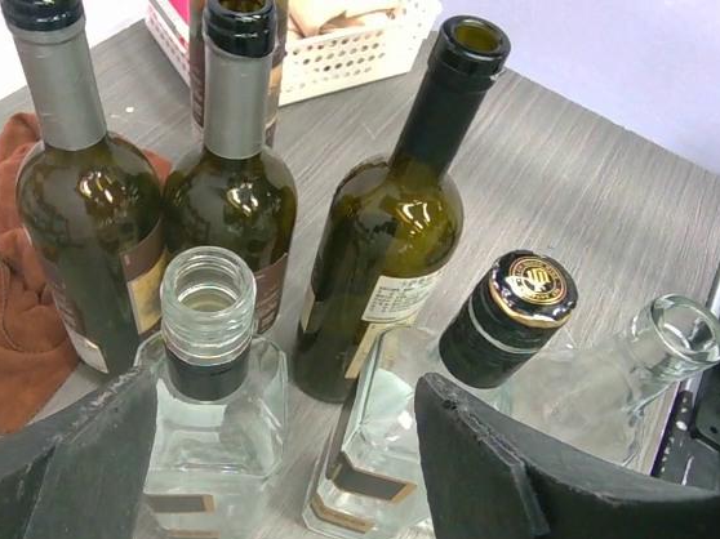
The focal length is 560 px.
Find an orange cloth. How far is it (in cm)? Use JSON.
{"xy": [13, 355], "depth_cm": 40.0}
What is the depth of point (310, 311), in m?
0.376
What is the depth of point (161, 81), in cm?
62.1
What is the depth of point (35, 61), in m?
0.216
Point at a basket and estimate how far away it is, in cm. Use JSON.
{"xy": [336, 61], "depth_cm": 60.2}
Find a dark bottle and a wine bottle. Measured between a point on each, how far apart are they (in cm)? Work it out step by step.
Dark bottle: at (394, 226), depth: about 28.3 cm
Wine bottle: at (230, 190), depth: about 27.3 cm
Difference in the image plane: about 8.3 cm
Depth difference = 28.3 - 27.3 = 1.0 cm
Distance = sqrt(difference in the image plane^2 + depth difference^2) = sqrt(8.3^2 + 1.0^2) = 8.4 cm
